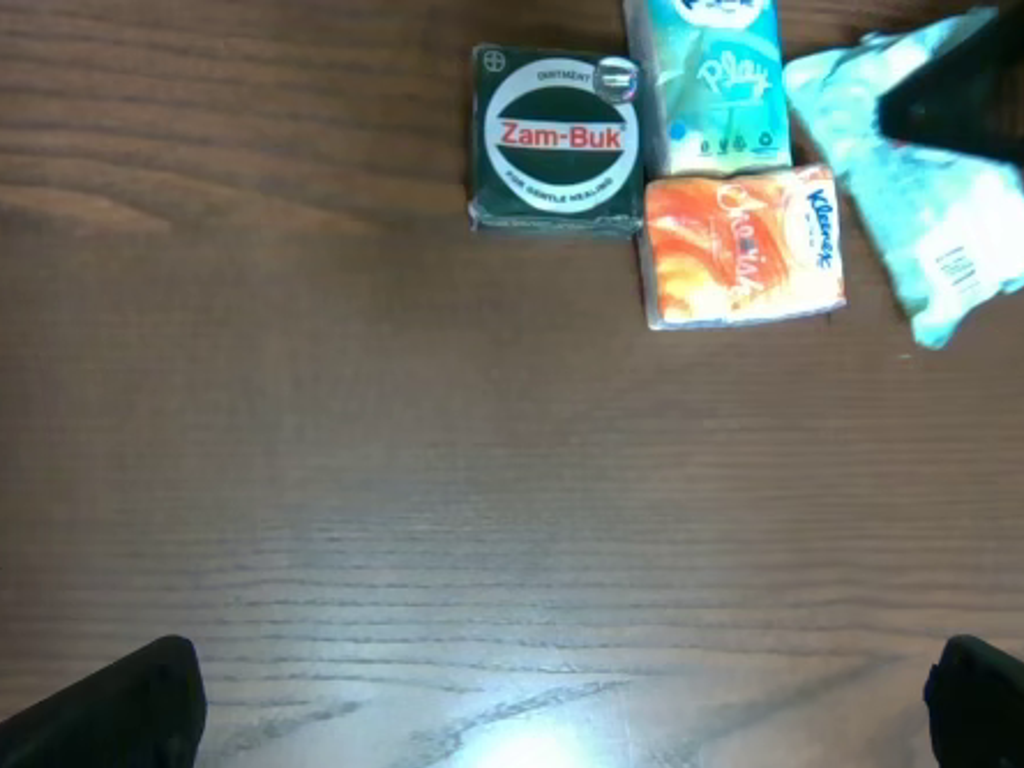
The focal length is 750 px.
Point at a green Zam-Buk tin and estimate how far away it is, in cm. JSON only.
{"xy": [559, 164], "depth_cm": 27.0}
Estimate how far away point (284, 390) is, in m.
0.283
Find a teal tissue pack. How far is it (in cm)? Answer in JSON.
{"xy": [702, 42], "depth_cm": 26.8}
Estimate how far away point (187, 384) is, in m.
0.279
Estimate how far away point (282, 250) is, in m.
0.282
